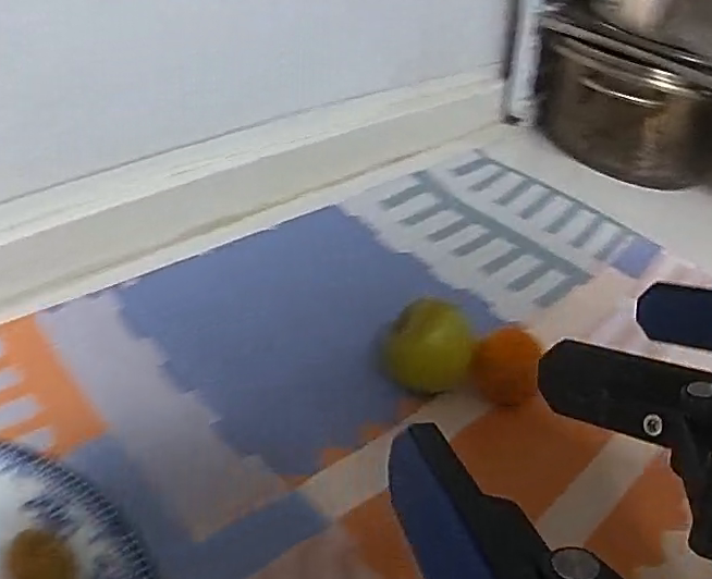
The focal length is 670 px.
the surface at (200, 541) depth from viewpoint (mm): 263
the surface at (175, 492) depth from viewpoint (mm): 281
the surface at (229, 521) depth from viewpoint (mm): 273
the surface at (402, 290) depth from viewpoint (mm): 426
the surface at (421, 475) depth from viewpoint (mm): 105
